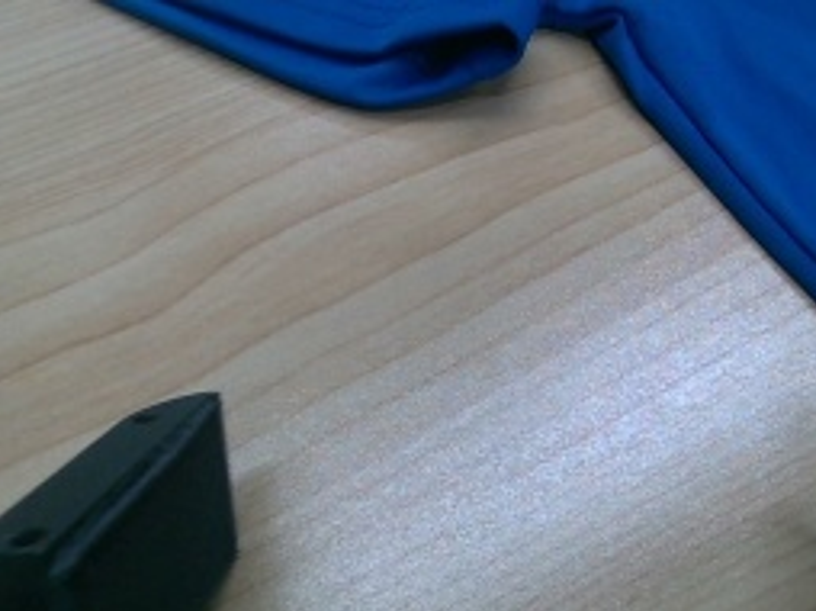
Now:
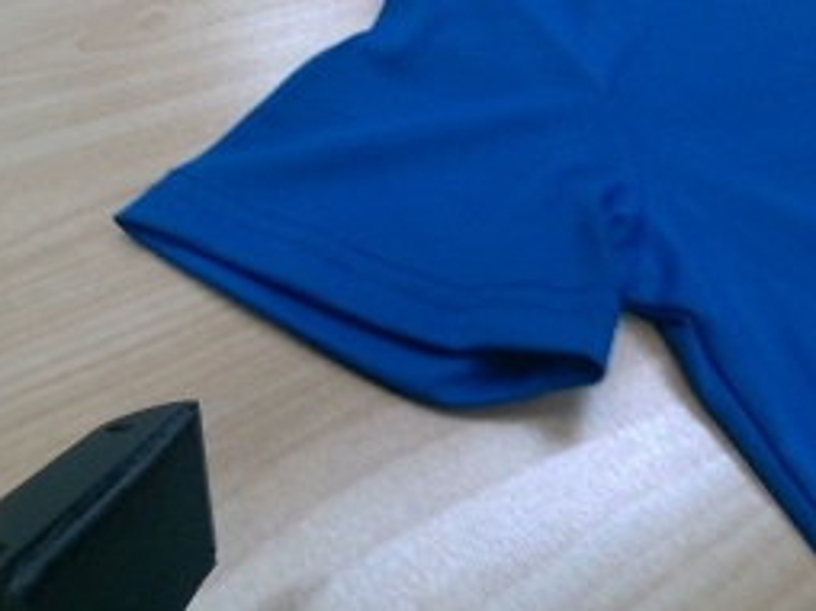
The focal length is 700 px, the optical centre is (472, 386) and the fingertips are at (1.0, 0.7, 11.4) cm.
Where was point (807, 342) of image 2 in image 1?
[750, 48]
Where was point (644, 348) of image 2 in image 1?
[575, 63]
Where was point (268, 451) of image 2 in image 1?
[189, 151]
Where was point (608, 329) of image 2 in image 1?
[528, 12]
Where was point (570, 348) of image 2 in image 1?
[487, 20]
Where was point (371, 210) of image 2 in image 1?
out of view
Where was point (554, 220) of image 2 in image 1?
out of view
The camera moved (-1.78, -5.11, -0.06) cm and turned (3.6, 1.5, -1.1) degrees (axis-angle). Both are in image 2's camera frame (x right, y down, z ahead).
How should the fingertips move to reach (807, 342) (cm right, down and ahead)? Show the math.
Match in image 1: (750, 48)
Lens distortion: small
Without the rotation = (750, 48) rotated by (-3.6, -1.5, 1.1) degrees = (728, 109)
Disparity in y = 109 - 342 = -233 px
Pixels from centre = 109 - 386 = -277 px
Depth = (focal length × move down - pixels from centre × move ahead) / disparity = (700 × (-5.11) - (-277) × (-0.06)) / (-233) = (-3577 - 16.62) / (-233) = -3593.62 / (-233) = 15.4 cm
Right of the camera = (x - centre x) × depth / focal length = (807 - 472) × 15.4 / 700 = 7.4 cm
Down from the camera = (y - centre y) × depth / focal length = (342 - 386) × 15.4 / 700 = -1.0 cm
Offset = (right, down, depth) - fingertips = (7.4, -1.0, 15.4) - (1.0, 0.7, 11.4) = (6.4, -1.7, 4.0) cm
If I closed now, would that point be between the fingertips? no
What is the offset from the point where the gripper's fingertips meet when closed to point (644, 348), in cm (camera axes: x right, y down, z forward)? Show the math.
Match in image 1: (575, 63)
Lens distortion: small
Without the rotation = (575, 63) rotated by (-3.6, -1.5, 1.1) degrees = (559, 118)
Disparity in y = 118 - 348 = -230 px
Pixels from centre = 118 - 386 = -268 px
Depth = (focal length × move down - pixels from centre × move ahead) / disparity = (700 × (-5.11) - (-268) × (-0.06)) / (-230) = (-3577 - 16.08) / (-230) = -3593.08 / (-230) = 15.6 cm
Right of the camera = (x - centre x) × depth / focal length = (644 - 472) × 15.6 / 700 = 3.8 cm
Down from the camera = (y - centre y) × depth / focal length = (348 - 386) × 15.6 / 700 = -0.8 cm
Offset = (right, down, depth) - fingertips = (3.8, -0.8, 15.6) - (1.0, 0.7, 11.4) = (2.8, -1.5, 4.2) cm
If I closed now, would that point be between the fingertips? no
